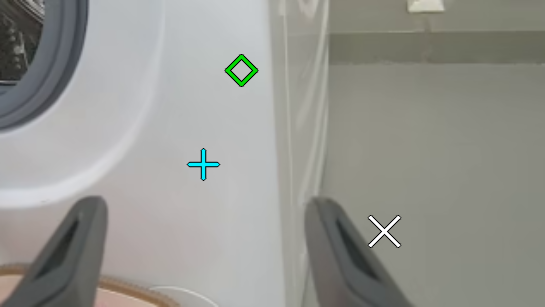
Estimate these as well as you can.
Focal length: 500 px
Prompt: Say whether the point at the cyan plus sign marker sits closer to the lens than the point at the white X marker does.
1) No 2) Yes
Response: 2)

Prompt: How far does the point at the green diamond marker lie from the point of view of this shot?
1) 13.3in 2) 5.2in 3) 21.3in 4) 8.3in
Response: 1)

